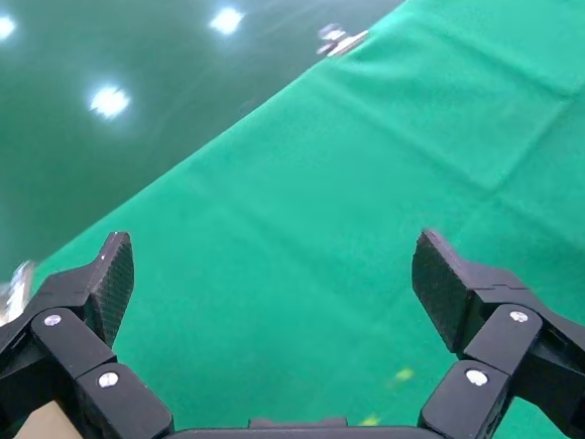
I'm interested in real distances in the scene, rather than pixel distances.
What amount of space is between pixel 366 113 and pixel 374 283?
0.863 feet

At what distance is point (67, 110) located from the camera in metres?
0.566

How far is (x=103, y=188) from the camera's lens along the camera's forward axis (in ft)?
1.711

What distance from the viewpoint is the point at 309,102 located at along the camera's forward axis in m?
0.648

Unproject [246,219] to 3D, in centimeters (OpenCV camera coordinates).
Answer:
(-5.8, 0.0, 53.8)

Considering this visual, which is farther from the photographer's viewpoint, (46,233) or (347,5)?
(347,5)

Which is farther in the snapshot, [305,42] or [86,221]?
[305,42]

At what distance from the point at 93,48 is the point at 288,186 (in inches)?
14.39

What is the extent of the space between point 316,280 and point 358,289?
1.99 inches

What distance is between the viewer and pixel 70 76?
0.595 metres

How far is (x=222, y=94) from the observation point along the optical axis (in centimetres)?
62.8

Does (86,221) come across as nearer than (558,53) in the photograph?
Yes

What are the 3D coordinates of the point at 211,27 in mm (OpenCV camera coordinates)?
(-131, -307, 691)

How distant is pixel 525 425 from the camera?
47.8 cm

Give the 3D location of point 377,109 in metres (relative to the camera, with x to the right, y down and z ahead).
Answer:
(0.123, -0.162, 0.663)

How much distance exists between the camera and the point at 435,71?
0.727 m

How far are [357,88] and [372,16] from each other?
180mm

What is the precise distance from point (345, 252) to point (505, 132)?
0.334 meters

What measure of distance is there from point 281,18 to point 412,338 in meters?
0.539

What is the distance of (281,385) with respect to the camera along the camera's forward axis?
453 millimetres

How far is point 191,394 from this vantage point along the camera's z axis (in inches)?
16.97
